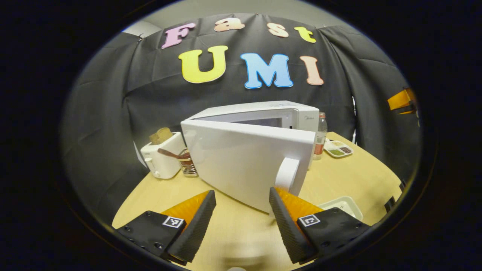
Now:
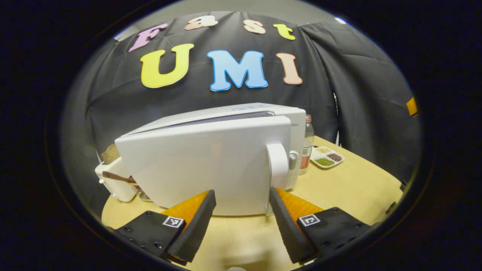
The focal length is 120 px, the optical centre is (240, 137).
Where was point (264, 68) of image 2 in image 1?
[290, 70]
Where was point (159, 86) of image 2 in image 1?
[201, 82]
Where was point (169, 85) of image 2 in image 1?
[210, 81]
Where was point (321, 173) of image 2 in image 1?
[332, 161]
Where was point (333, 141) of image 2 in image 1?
[350, 139]
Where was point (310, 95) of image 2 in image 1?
[330, 95]
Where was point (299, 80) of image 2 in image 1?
[321, 81]
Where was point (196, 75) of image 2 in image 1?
[232, 74]
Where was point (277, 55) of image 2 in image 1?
[300, 57]
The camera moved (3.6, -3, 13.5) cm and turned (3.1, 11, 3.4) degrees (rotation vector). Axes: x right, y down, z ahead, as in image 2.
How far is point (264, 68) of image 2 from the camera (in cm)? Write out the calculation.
Match in image 1: (290, 70)
Lens distortion: too large to triangulate
Estimated depth ~ 65.5 cm
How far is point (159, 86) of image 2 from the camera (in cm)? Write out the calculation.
Match in image 1: (201, 82)
Lens distortion: too large to triangulate
Estimated depth ~ 49.5 cm
